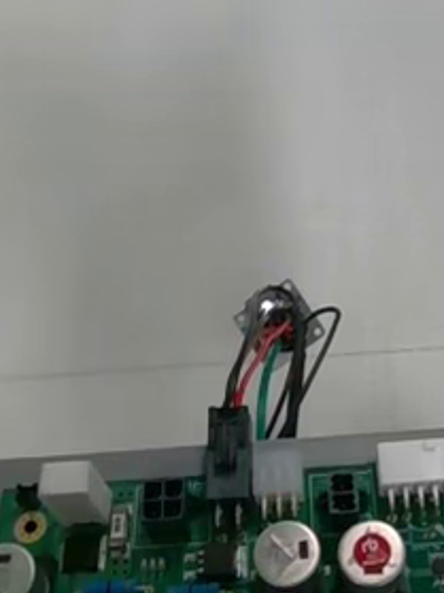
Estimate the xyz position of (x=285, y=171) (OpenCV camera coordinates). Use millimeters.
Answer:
(41, -79, 532)

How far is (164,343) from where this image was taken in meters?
0.46

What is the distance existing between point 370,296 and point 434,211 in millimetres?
75

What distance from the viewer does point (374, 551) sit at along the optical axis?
21.7 cm

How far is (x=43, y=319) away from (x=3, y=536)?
0.787ft

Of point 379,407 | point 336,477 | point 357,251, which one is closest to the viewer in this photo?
point 336,477

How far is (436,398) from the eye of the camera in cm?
41.5

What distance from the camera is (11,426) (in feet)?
1.45

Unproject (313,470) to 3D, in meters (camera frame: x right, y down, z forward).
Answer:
(0.028, 0.052, 0.249)

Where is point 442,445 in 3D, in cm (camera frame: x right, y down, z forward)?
(6.4, 4.4, 23.7)

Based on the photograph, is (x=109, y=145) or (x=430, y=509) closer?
(x=430, y=509)

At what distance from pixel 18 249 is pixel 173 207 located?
0.10m

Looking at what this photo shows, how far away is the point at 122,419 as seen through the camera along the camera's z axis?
434 mm

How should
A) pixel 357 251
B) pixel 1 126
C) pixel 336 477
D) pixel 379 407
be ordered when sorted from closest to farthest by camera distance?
pixel 336 477, pixel 379 407, pixel 357 251, pixel 1 126

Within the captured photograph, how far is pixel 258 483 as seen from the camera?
0.24m

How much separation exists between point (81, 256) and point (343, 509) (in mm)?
309

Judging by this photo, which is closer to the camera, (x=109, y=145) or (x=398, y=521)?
(x=398, y=521)

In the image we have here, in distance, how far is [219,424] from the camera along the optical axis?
0.816 feet

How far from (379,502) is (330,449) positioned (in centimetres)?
2.2

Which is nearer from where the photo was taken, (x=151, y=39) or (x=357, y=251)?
(x=357, y=251)

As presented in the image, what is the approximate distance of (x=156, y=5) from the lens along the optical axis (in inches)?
26.09

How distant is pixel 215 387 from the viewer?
0.44 meters

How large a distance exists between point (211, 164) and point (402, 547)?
0.36 metres
